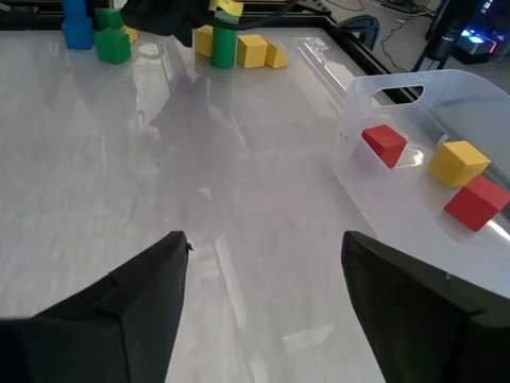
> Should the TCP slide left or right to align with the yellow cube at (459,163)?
I'd say right.
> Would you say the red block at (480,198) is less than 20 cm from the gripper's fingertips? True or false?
false
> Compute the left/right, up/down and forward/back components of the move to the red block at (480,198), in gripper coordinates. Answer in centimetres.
Using the gripper's own axes, the move from the fingertips to the red block at (480,198) is 19.1 cm to the right, 4.6 cm down and 16.0 cm forward.
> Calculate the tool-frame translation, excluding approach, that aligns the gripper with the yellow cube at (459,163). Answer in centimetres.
Move 19.7 cm to the right and 2.9 cm down.
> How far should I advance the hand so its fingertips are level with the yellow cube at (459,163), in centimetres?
Roughly 20.3 cm.
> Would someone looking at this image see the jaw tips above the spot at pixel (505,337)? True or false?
True.
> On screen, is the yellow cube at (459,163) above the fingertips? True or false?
True.
